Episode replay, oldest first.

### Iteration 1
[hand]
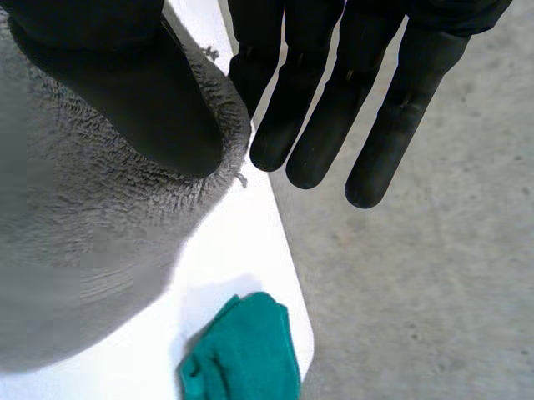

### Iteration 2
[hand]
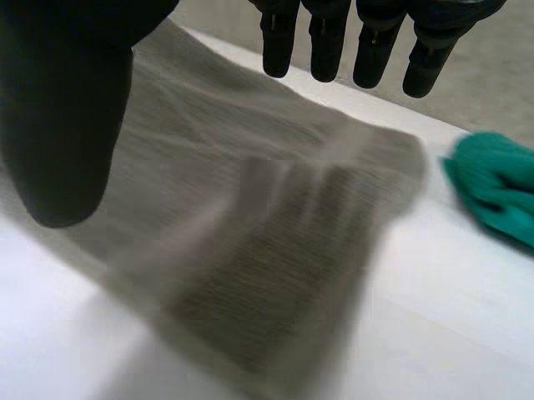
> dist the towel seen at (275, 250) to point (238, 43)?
610 mm
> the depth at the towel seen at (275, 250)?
198 mm
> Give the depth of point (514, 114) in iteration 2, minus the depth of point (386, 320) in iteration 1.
-94 mm
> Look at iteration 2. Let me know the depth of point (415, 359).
159 mm
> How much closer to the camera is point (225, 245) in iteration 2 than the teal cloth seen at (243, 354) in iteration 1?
166 mm
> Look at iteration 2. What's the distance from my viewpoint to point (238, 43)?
690 mm
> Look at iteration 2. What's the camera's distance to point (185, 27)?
713 mm
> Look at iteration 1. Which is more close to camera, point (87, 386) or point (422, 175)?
Point (87, 386)
